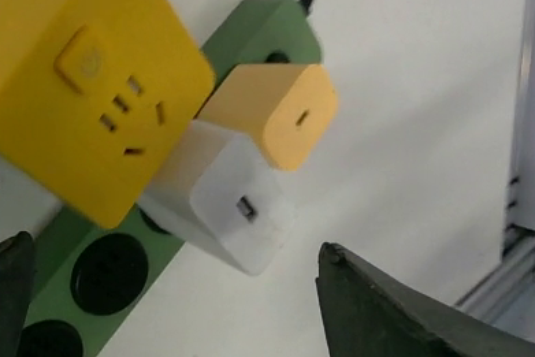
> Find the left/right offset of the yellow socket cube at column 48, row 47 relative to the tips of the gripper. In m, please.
left by 0.029 meters
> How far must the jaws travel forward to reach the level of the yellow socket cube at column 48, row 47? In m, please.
approx. 0.024 meters
